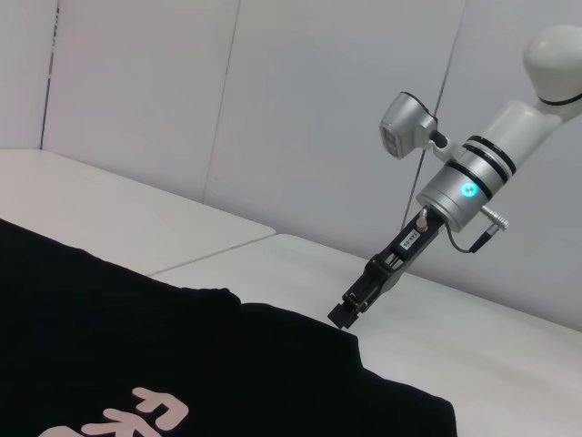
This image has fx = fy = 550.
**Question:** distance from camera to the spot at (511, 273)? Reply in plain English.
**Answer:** By my estimate, the spot at (511, 273) is 846 millimeters from the camera.

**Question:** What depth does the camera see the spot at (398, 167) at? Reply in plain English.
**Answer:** By my estimate, the spot at (398, 167) is 890 millimeters from the camera.

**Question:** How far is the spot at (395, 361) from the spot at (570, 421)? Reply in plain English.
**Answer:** As the crow flies, the spot at (395, 361) to the spot at (570, 421) is 165 millimeters.

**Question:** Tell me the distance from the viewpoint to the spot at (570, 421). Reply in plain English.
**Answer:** From where the picture was taken, the spot at (570, 421) is about 515 millimeters away.

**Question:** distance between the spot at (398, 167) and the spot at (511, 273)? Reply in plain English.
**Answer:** In the real scene, the spot at (398, 167) and the spot at (511, 273) are separated by 234 millimeters, point to point.

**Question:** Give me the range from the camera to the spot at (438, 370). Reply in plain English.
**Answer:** The distance from the camera to the spot at (438, 370) is 562 millimeters.

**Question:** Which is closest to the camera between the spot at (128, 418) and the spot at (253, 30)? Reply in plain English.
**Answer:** In the comparison between the spot at (128, 418) and the spot at (253, 30), the closer to the camera is the spot at (128, 418).

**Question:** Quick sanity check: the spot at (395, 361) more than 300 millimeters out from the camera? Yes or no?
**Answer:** yes

